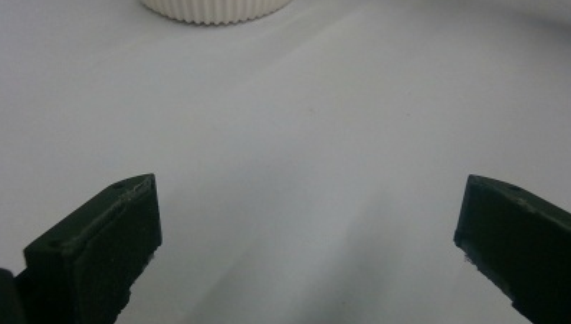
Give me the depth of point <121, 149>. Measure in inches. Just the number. 6.4
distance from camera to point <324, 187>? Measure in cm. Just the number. 15.9
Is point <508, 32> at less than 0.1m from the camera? No
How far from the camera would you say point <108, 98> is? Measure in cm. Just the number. 18.4
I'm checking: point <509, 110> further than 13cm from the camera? Yes
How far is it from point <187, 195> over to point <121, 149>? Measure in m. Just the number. 0.047
